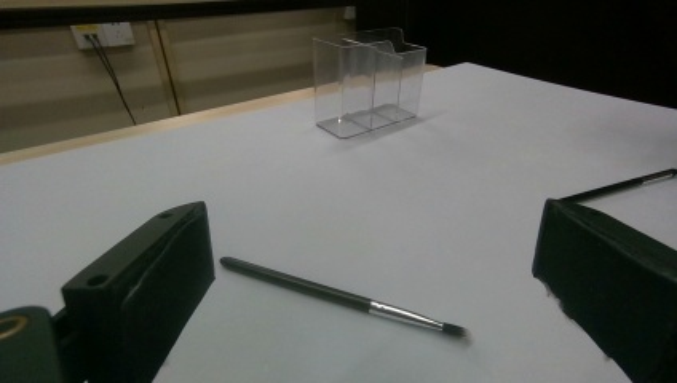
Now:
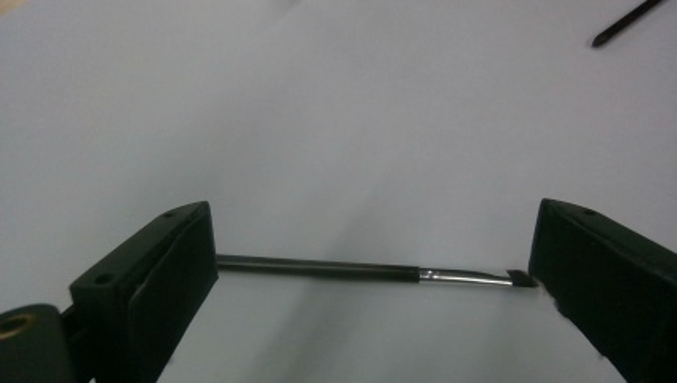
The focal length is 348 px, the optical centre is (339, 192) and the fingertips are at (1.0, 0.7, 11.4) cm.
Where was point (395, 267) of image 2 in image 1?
[354, 295]
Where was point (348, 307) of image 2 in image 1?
[319, 323]
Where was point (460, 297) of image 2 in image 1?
[398, 328]
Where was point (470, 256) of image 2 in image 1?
[415, 303]
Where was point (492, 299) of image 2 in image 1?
[426, 338]
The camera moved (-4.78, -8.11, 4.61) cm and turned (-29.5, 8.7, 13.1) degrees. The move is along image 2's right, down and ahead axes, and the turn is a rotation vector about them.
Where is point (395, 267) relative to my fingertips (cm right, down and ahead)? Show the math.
Match in image 1: (354, 295)
Lens distortion: small
Corrected for the turn = (354, 295) rotated by (29.5, -8.7, -13.1) degrees = (302, 113)
Shift in y = 113 - 267 = -154 px
Pixels from centre = 113 - 192 = -79 px
Depth = (focal length · move down - pixels from centre · move ahead) / shift = (348 · (-8.11) - (-79) · 4.61) / (-154) = (-2822.28 - (-364.19)) / (-154) = -2458.09 / (-154) = 16.0 cm
Right of the camera = (x - centre x) · depth / focal length = (395 - 339) · 16.0 / 348 = 2.6 cm
Down from the camera = (y - centre y) · depth / focal length = (267 - 192) · 16.0 / 348 = 3.4 cm
From the fingertips = (right, down, depth) - fingertips = (2.6, 3.4, 16.0) - (1.0, 0.7, 11.4) = (1.6, 2.7, 4.6) cm
Would closing now pinch that exact spot? no
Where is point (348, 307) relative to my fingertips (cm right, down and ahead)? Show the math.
Match in image 1: (319, 323)
Lens distortion: small
Corrected for the turn = (319, 323) rotated by (29.5, -8.7, -13.1) degrees = (276, 147)
Shift in y = 147 - 307 = -160 px
Pixels from centre = 147 - 192 = -45 px
Depth = (focal length · move down - pixels from centre · move ahead) / shift = (348 · (-8.11) - (-45) · 4.61) / (-160) = (-2822.28 - (-207.45)) / (-160) = -2614.83 / (-160) = 16.3 cm
Right of the camera = (x - centre x) · depth / focal length = (348 - 339) · 16.3 / 348 = 0.4 cm
Down from the camera = (y - centre y) · depth / focal length = (307 - 192) · 16.3 / 348 = 5.4 cm
From the fingertips = (right, down, depth) - fingertips = (0.4, 5.4, 16.3) - (1.0, 0.7, 11.4) = (-0.6, 4.7, 4.9) cm
Would closing now pinch that exact spot? no
